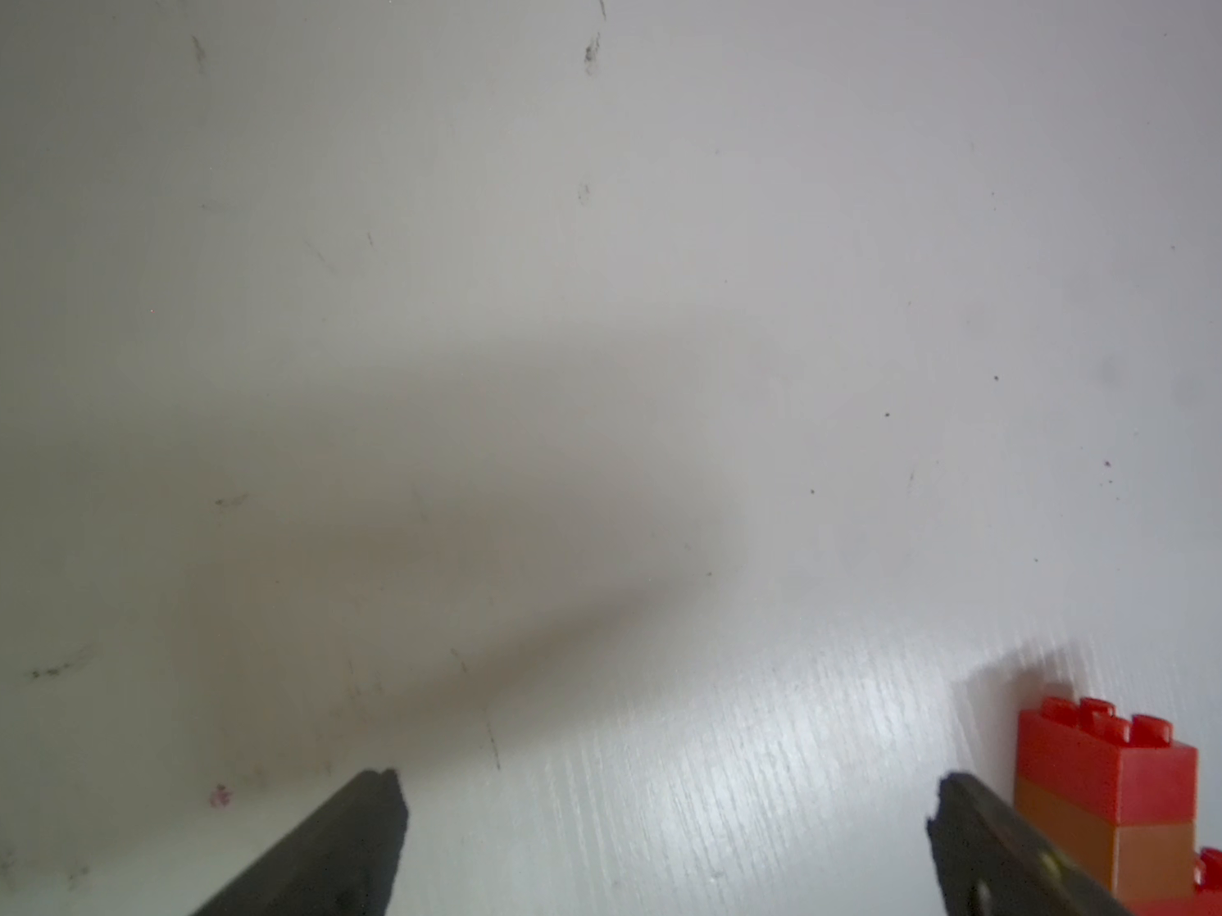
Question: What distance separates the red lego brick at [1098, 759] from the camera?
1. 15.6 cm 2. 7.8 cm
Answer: 1. 15.6 cm

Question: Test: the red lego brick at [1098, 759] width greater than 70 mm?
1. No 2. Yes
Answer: 1. No

